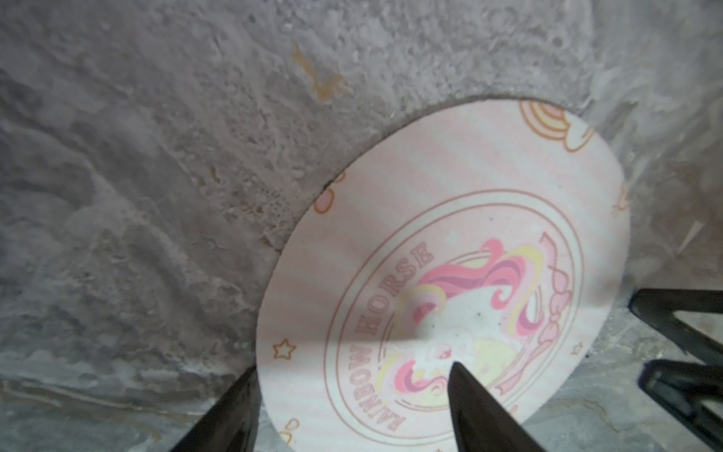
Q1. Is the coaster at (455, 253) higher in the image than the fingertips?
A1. Yes.

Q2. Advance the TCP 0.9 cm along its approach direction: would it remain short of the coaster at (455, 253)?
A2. Yes

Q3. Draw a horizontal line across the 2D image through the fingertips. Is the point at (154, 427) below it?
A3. Yes.

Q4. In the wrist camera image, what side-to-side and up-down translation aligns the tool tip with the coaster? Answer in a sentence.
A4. Lining up the fingers on the coaster means moving them 3.8 cm to the right and 3.7 cm up.

